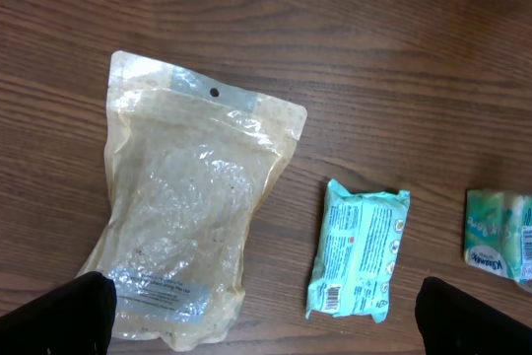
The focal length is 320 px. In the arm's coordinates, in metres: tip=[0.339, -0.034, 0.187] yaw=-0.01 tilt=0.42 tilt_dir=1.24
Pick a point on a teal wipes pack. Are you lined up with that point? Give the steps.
Teal wipes pack: at (365, 216)
Going straight down, the gripper lands at: (231, 209)
Gap right in the image ≈ 0.115 m
Gap up in the image ≈ -0.008 m
Image right, in the arm's axes = (cos(yaw), sin(yaw)) = (cos(-0.01), sin(-0.01)) = (1.000, -0.010)
Image up, in the arm's axes = (-sin(yaw), cos(yaw)) = (0.010, 1.000)
Move = gap right * image right + gap up * image up = 0.115 * (1.000, -0.010) + (-0.008) * (0.010, 1.000) = (0.115, -0.009) m
New position = tip + move = (0.339, -0.034) + (0.115, -0.009) = (0.454, -0.043) m
Distance to move = sqrt(0.115^2 + (-0.009)^2) = 0.115 m
Lined up (within 0.02 m)? 0.115 >= 0.02, so no
